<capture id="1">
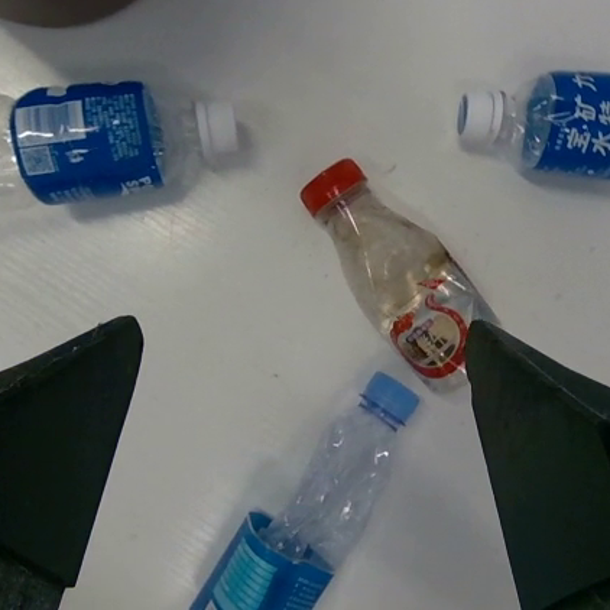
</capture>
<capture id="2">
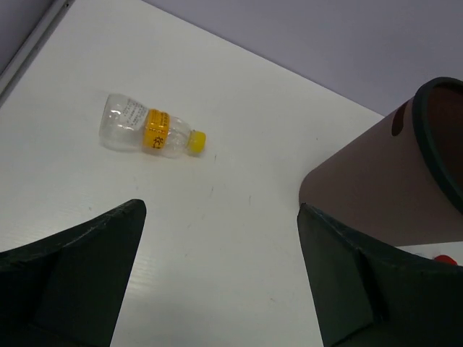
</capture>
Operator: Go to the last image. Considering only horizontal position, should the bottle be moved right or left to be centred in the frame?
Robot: Right.
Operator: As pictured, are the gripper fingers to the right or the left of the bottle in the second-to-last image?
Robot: Left.
